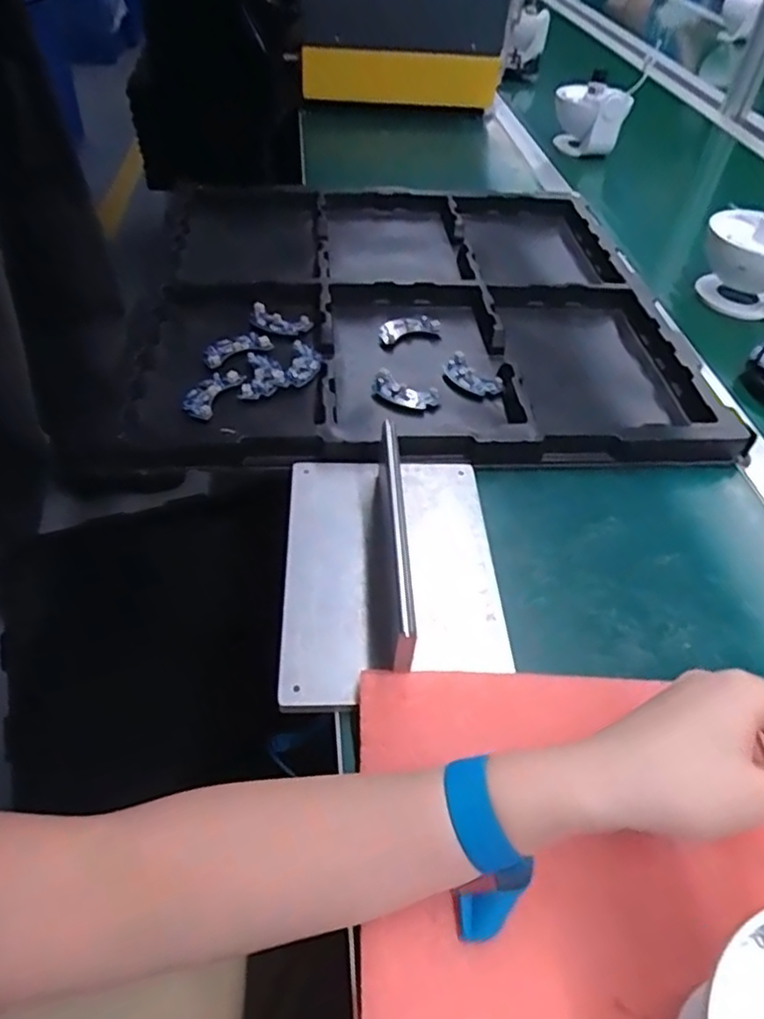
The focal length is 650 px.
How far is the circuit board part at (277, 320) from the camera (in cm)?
64.4
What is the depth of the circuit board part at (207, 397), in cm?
55.8
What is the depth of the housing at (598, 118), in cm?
101.9
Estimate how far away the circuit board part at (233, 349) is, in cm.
60.1
